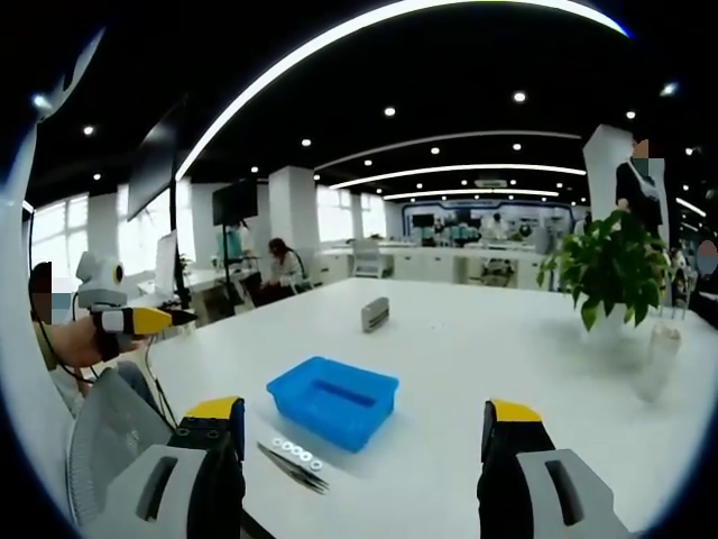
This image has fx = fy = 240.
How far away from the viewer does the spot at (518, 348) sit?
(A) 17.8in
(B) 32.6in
A
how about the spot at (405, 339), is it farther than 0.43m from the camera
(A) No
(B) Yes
B
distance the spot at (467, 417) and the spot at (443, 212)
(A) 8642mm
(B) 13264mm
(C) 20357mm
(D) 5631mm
D
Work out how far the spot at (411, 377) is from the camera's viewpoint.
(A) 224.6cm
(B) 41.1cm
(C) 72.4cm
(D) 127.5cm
B
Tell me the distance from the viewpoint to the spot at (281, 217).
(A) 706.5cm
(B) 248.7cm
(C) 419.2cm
C
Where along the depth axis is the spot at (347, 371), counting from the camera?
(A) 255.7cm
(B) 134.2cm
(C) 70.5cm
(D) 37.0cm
D
